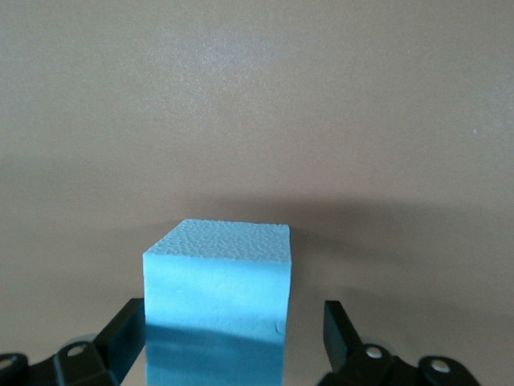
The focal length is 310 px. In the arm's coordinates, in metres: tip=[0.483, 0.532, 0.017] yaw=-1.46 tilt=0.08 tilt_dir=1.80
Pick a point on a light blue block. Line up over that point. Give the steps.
Light blue block: pixel (218, 297)
Where the gripper would land: (238, 307)
Error right in the image ≈ -0.002 m
Error up in the image ≈ 0.024 m
Image right, in the arm's axes = (cos(yaw), sin(yaw)) = (cos(-1.46), sin(-1.46)) = (0.111, -0.994)
Image up, in the arm's axes = (-sin(yaw), cos(yaw)) = (0.994, 0.111)
Move = error right * image right + error up * image up = -0.002 * (0.111, -0.994) + 0.024 * (0.994, 0.111) = (0.024, 0.005) m
Target = tip + move = (0.483, 0.532) + (0.024, 0.005) = (0.507, 0.537) m
Distance to move = sqrt(0.024^2 + 0.005^2) = 0.025 m
Already lined up (within 0.02 m)? 0.025 >= 0.02, so no
